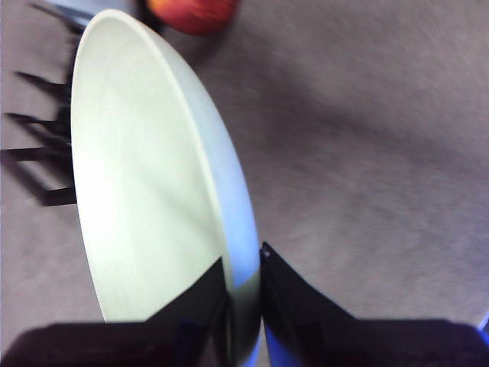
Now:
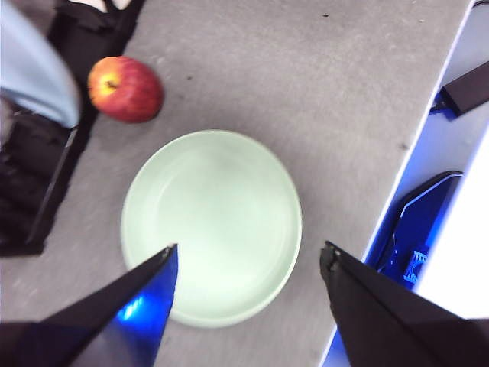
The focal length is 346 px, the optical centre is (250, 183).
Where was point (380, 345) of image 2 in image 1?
on the gripper
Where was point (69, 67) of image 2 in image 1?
out of view
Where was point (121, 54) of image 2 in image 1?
out of view
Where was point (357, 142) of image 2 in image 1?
out of view
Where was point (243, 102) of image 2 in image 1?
out of view
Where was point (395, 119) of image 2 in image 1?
out of view
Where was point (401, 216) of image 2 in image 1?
out of view
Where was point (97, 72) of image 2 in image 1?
out of view
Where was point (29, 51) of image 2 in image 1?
out of view
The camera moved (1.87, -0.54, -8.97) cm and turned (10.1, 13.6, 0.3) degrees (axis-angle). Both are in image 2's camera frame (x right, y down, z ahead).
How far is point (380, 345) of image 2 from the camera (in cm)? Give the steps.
Same point in image 1: it moves with the camera, so can't triangulate
Estimated depth ≈ 8.8 cm
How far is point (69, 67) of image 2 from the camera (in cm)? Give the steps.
Same point in image 1: out of view, so can't triangulate
Estimated depth ≈ 46.1 cm
